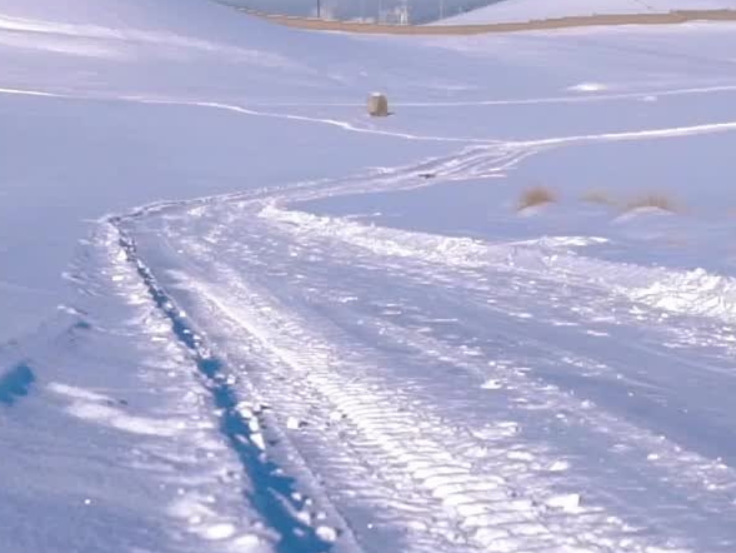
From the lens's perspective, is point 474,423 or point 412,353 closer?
point 474,423

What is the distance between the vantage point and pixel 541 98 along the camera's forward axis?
44122 millimetres

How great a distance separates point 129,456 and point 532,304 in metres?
4.27

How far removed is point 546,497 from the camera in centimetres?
441

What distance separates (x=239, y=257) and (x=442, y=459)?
6894mm

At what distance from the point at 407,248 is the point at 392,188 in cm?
737

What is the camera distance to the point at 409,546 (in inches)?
155

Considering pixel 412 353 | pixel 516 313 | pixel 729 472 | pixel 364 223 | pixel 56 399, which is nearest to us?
pixel 729 472

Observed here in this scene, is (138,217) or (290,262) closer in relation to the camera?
(290,262)

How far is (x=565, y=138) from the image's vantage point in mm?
30381

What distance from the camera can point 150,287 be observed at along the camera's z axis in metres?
9.71

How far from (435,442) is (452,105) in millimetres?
36672

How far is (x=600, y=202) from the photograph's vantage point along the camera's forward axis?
1600 cm

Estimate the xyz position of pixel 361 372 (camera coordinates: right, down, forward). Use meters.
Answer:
(-0.03, 0.43, 6.45)

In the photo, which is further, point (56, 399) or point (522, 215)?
point (522, 215)

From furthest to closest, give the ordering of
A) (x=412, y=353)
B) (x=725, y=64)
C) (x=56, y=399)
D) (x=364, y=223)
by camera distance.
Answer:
(x=725, y=64) > (x=364, y=223) > (x=412, y=353) > (x=56, y=399)

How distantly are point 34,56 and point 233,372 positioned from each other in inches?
1730

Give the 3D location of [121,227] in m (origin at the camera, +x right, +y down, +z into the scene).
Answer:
(-2.54, -0.51, 14.95)

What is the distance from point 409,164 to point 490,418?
62.8ft

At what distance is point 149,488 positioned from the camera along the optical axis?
449 centimetres

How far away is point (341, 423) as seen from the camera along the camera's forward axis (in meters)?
5.39

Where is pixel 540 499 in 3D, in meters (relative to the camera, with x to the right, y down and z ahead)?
(0.53, 0.69, 4.38)

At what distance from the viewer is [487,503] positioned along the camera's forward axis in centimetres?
435
